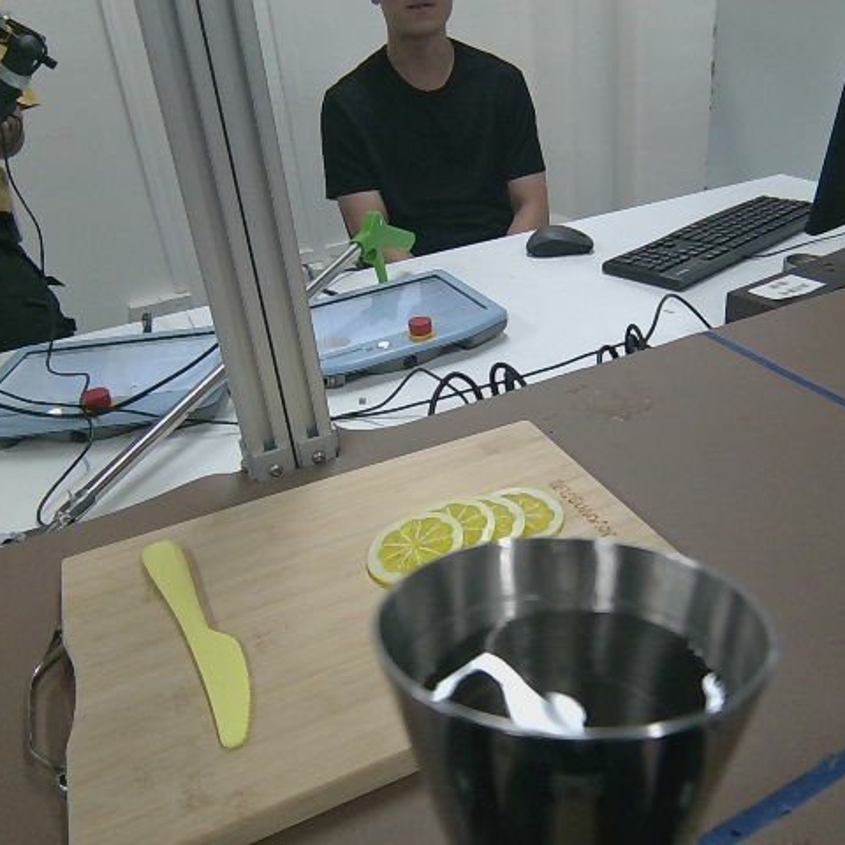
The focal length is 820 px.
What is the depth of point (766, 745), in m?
0.37
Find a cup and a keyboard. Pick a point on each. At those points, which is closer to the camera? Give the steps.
Cup: at (636, 632), depth ~ 12.5 cm
Keyboard: at (731, 236), depth ~ 127.3 cm
Compare the depths: 12.5 < 127.3
Answer: cup
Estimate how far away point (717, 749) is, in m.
0.09
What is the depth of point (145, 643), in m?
0.43
